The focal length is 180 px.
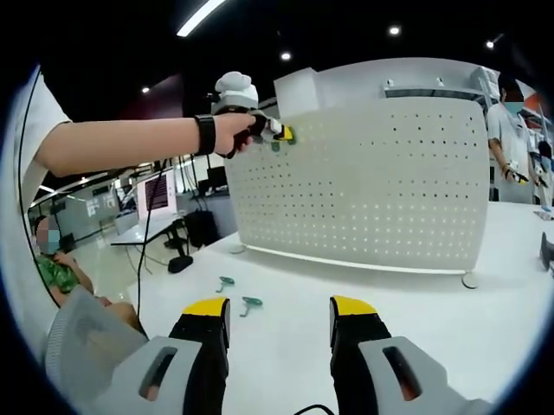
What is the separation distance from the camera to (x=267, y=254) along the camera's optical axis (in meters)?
0.553

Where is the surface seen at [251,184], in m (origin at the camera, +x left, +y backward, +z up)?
(0.082, -0.524, 0.086)

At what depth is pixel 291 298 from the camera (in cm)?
34.4

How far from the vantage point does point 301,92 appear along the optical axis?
2373 mm

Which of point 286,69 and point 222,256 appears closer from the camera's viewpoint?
point 222,256

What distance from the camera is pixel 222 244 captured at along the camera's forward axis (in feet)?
2.263

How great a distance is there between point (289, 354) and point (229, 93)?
0.414 meters

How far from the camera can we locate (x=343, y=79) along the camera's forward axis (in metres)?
2.133

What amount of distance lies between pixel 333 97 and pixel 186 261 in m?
2.899

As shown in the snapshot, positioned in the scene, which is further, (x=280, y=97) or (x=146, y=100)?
(x=280, y=97)

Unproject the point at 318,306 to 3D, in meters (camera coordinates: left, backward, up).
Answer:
(-0.074, -0.308, -0.174)

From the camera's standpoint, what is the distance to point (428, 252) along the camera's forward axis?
0.958 ft

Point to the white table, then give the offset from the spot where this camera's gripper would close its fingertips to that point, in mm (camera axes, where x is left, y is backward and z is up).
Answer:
[415, 303], offset (-238, -108, -109)

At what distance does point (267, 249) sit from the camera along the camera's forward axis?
0.585m

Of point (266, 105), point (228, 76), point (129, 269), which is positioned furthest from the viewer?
point (266, 105)

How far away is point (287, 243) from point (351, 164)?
0.910 feet

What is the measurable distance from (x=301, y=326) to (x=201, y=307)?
0.241m

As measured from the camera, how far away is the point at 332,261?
44.4 cm
